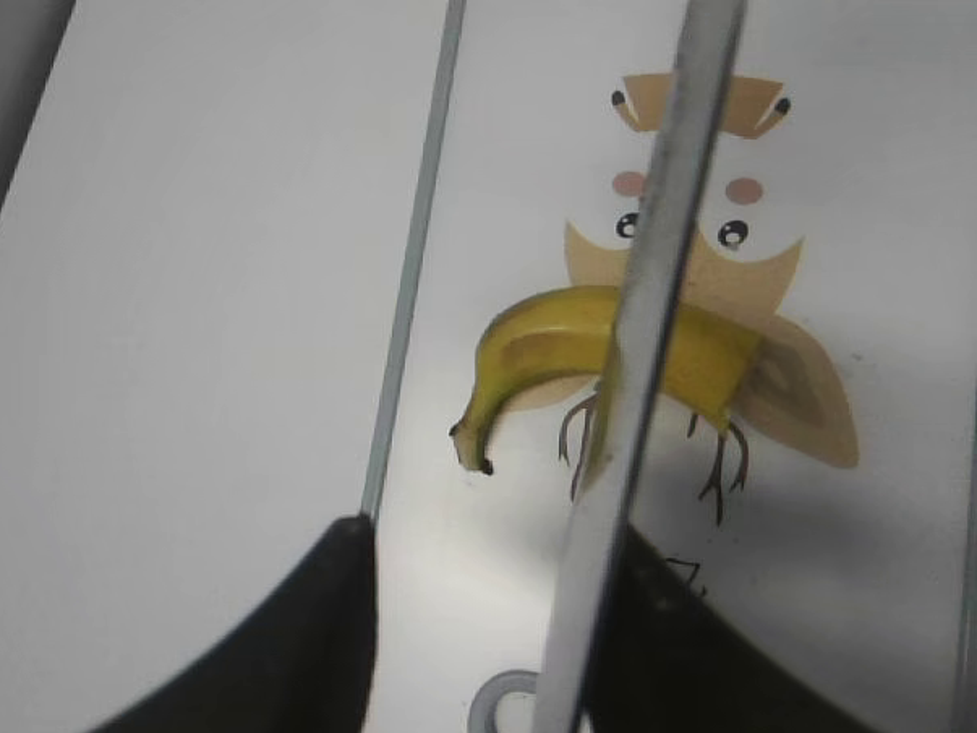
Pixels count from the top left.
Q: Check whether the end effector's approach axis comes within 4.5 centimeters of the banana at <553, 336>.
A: yes
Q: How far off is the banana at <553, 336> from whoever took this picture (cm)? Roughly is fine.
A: 28 centimeters
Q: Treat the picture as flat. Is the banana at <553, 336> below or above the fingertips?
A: above
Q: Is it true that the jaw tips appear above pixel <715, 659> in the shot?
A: yes
